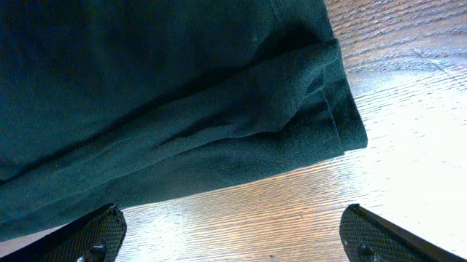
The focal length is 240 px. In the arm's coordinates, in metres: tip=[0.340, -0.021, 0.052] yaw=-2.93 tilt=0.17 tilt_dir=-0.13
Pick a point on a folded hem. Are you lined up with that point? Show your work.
Folded hem: pixel (292, 124)
Spot straight below the gripper: (245, 156)
Gap right in the picture ≈ 0.025 m
Gap up in the picture ≈ 0.023 m
Picture right, in the arm's axes = (cos(yaw), sin(yaw)) = (cos(-2.93), sin(-2.93)) = (-0.978, -0.210)
Picture up, in the arm's axes = (-sin(yaw), cos(yaw)) = (0.210, -0.978)
Move = gap right × picture right + gap up × picture up = 0.025 × (-0.978, -0.210) + 0.023 × (0.210, -0.978) = (-0.020, -0.028) m
Goal = tip + move = (0.340, -0.021) + (-0.020, -0.028) = (0.320, -0.049) m
Length of the move = √((-0.020)² + (-0.028)²) = 0.034 m
Lined up (within 0.02 m)? 0.034 ≥ 0.02, so no
